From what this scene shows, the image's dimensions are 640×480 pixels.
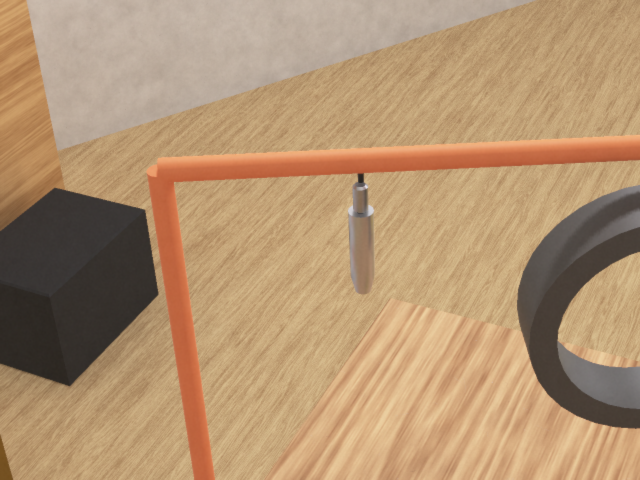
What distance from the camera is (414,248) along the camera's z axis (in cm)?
255.0

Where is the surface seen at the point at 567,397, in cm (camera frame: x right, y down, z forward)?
(9.3, 5.9, 41.8)

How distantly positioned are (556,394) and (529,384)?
1.275ft

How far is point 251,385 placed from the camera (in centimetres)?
218.9

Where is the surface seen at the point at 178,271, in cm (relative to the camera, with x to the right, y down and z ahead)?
(-5.2, 1.2, 40.8)

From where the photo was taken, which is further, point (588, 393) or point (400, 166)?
point (588, 393)

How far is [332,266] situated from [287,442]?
55.5cm

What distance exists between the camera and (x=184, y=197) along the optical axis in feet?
9.11

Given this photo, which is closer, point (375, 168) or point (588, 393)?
point (375, 168)

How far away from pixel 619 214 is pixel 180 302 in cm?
16.2

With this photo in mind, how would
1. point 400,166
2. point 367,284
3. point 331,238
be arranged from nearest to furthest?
point 400,166 → point 367,284 → point 331,238

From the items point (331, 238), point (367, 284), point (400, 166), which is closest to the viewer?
point (400, 166)

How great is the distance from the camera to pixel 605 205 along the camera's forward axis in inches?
15.43

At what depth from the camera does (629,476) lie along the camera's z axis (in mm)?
722

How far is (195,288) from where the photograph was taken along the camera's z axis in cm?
246.1

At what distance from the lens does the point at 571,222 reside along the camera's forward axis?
0.40 metres

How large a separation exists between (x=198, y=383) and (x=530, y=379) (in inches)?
16.35

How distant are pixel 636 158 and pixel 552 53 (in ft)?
10.10

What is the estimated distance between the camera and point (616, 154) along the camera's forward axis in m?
0.38

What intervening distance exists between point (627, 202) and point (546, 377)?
0.237ft

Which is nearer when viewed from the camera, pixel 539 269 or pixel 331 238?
pixel 539 269

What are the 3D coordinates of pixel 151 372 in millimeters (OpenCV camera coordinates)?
(-337, 265, 2235)

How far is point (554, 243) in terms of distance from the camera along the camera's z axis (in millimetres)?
398
